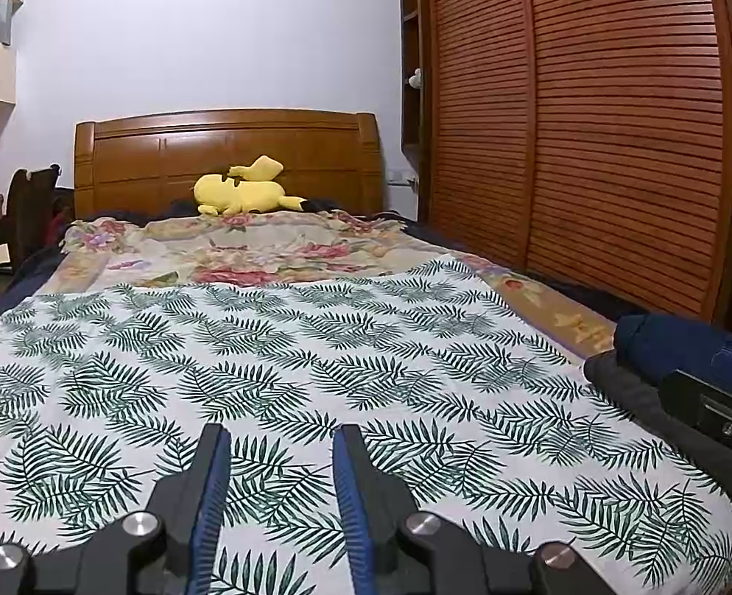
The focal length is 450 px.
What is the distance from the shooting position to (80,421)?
0.501 meters

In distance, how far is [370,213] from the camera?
2.216 meters

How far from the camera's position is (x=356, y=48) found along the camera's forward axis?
2.092 metres

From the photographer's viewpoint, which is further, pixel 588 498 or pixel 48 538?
pixel 588 498

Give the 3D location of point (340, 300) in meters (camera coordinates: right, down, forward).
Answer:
(-0.058, 0.006, 1.046)

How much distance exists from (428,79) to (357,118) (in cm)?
48.0

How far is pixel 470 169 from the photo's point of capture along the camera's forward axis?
1.667 metres

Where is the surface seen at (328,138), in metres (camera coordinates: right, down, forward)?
(-0.164, -0.775, 2.105)

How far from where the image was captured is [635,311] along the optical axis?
0.877 m

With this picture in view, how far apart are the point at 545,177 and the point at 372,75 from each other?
1294 mm

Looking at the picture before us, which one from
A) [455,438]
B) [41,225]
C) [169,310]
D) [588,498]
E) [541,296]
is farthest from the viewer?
[41,225]

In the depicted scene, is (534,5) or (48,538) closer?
(48,538)

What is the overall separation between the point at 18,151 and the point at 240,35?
4.043 ft

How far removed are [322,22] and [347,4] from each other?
180mm

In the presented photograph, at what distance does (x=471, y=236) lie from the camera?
170.4cm

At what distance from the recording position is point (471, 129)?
5.319ft

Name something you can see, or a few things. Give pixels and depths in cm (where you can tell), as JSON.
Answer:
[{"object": "floral blanket", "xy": [242, 250]}, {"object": "wooden headboard", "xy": [227, 155], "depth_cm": 193.1}, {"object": "slatted wardrobe", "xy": [579, 90], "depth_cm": 105.5}, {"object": "yellow plush toy", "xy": [246, 189], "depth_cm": 184.4}, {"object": "white leaf-print sheet", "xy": [286, 361], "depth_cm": 74.5}]

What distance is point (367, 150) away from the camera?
220.0 cm
